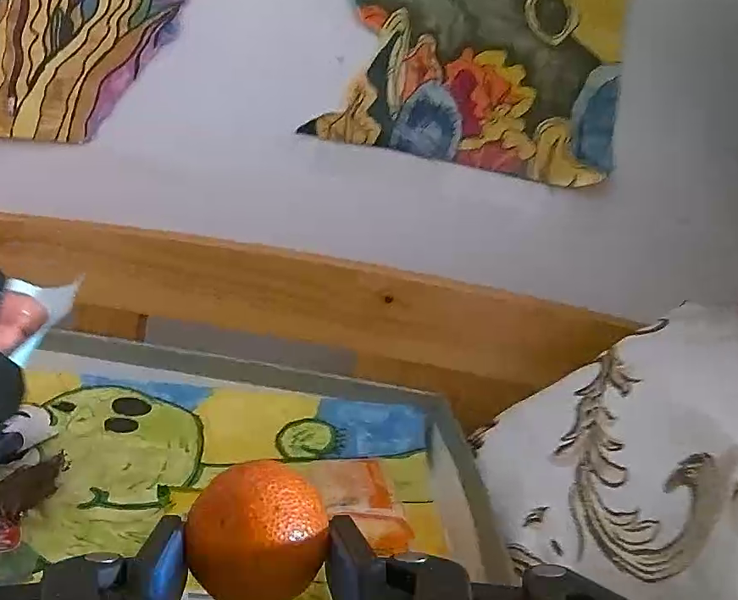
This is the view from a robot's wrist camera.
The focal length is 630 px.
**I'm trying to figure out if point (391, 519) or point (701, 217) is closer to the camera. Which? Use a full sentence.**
Looking at point (391, 519) and point (701, 217), the camera sits closer to point (391, 519).

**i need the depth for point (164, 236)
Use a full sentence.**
The z-distance from the camera to point (164, 236) is 15.2 inches.

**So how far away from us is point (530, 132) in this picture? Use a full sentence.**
Seen from the camera, point (530, 132) lies at a depth of 18.0 inches.

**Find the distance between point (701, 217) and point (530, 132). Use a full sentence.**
The real-world distance between point (701, 217) and point (530, 132) is approximately 6.2 inches.

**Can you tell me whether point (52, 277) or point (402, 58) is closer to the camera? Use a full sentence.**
Of point (52, 277) and point (402, 58), the one in front from the camera's view is point (52, 277).

